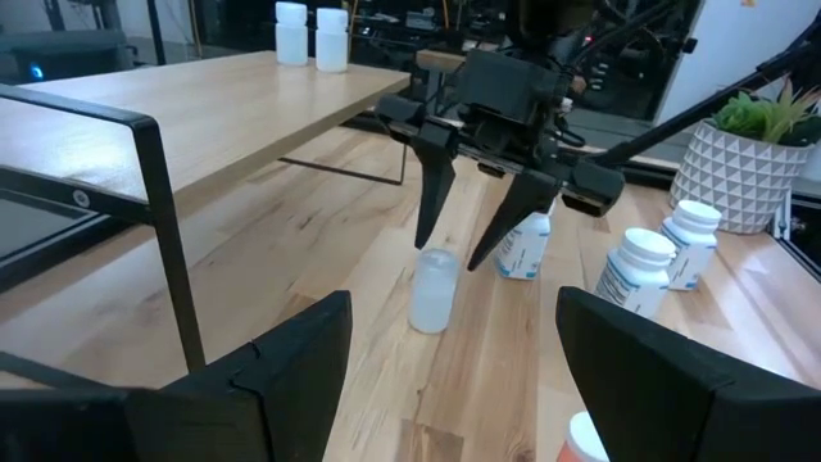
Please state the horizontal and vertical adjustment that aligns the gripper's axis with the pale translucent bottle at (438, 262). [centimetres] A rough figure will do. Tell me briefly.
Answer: It's 1 centimeter to the right and 7 centimeters down.
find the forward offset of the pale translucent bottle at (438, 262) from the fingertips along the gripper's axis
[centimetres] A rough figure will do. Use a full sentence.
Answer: In the gripper's forward direction, the gap from the tips to the pale translucent bottle at (438, 262) measures 19 centimeters.
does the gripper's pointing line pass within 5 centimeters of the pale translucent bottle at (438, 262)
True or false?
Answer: false
